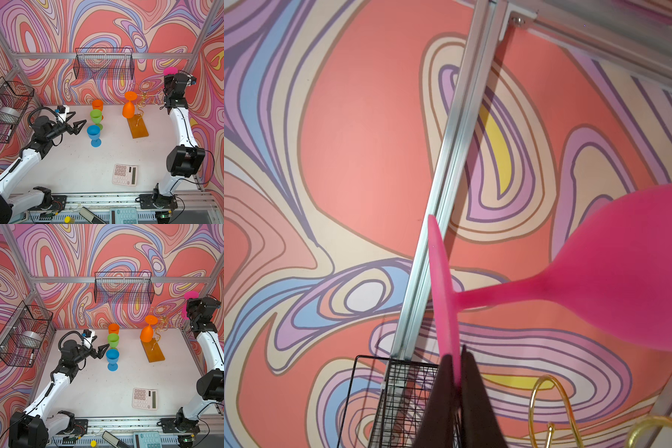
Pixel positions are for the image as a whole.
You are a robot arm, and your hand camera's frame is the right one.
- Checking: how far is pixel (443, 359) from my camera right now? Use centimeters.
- about 8.8 cm
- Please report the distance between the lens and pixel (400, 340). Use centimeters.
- about 33.5 cm
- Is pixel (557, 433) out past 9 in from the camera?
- yes
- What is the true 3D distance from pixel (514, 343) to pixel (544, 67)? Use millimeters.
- about 371 mm
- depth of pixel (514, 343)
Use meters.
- about 0.405 m
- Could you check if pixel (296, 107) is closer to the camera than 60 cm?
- yes
